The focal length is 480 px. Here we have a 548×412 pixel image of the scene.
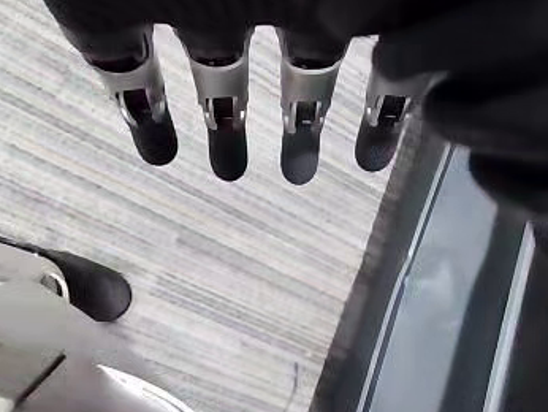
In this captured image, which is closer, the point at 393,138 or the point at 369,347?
the point at 393,138

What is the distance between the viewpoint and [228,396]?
599 mm

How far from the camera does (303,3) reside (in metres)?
0.08

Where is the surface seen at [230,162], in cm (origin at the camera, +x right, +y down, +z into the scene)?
(-1.5, -1.5, 17.9)

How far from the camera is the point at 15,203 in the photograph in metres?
0.56

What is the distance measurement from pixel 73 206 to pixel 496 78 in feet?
1.91

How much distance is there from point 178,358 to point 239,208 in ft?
0.70

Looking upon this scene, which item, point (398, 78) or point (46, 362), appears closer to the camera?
point (398, 78)

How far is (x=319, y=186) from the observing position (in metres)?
0.71

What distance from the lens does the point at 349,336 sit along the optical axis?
2.217ft

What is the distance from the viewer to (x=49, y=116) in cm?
59.5

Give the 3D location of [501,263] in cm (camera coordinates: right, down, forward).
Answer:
(30.1, 7.6, 63.1)

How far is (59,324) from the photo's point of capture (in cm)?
17.3

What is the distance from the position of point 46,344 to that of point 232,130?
8.8 centimetres

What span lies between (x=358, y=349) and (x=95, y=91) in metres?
0.46

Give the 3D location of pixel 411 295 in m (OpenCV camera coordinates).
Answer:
(0.167, 0.108, 0.574)

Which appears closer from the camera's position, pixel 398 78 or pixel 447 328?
pixel 398 78

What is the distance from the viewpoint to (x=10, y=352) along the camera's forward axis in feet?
0.36

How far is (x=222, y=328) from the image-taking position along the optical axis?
2.023 feet

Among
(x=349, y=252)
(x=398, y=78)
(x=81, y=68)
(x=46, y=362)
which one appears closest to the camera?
(x=398, y=78)

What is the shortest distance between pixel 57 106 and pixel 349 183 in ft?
1.30

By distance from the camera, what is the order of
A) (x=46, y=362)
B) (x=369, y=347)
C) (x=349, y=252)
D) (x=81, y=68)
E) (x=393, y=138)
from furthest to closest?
(x=349, y=252) → (x=81, y=68) → (x=369, y=347) → (x=393, y=138) → (x=46, y=362)

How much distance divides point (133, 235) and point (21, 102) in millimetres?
191
